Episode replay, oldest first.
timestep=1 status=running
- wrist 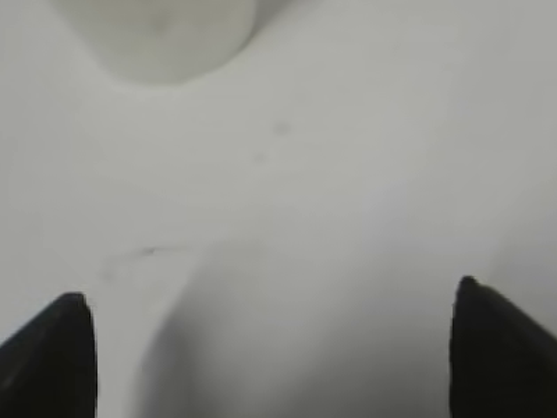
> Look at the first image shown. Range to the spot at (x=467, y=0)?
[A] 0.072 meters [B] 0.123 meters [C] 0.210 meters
C
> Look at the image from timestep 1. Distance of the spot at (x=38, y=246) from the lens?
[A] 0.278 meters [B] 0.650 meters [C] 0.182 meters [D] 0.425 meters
C
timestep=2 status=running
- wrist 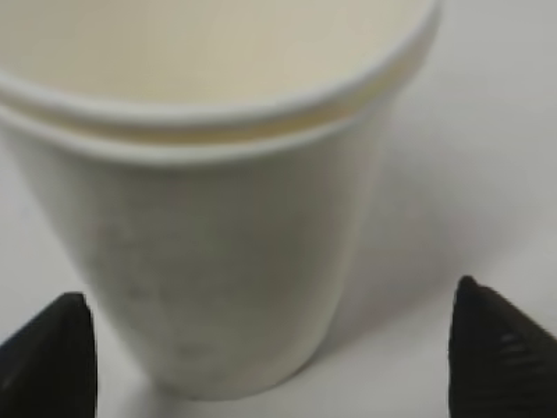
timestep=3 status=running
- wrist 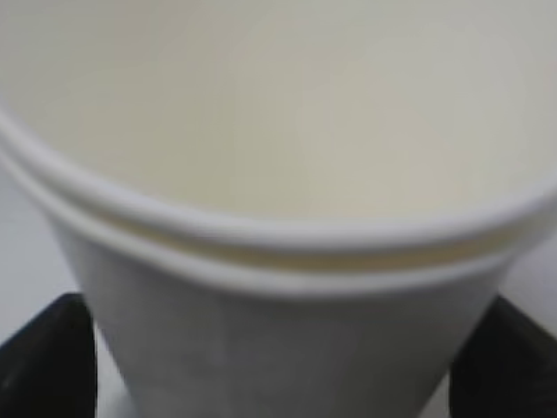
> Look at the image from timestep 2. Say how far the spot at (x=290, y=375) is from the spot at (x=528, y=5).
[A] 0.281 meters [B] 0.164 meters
B
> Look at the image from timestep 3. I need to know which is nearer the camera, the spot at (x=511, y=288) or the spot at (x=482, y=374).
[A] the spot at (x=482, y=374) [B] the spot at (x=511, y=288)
A
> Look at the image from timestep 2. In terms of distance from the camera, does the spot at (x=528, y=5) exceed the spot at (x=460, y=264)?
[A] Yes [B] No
A
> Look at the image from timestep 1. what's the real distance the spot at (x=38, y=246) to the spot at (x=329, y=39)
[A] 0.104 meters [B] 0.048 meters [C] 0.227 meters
A
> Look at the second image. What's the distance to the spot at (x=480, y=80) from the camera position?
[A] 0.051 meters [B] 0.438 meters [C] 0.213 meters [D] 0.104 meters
C
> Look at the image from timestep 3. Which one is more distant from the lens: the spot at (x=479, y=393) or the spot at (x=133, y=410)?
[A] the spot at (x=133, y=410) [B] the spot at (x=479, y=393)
A
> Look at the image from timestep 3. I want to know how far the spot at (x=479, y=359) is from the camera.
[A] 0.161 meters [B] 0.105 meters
B
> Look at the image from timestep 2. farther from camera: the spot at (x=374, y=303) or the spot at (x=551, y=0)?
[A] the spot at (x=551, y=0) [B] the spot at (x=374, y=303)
A
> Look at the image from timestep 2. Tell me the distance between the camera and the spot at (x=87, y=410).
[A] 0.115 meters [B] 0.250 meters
A
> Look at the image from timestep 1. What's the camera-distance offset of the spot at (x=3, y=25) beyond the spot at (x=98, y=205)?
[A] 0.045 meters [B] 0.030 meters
A
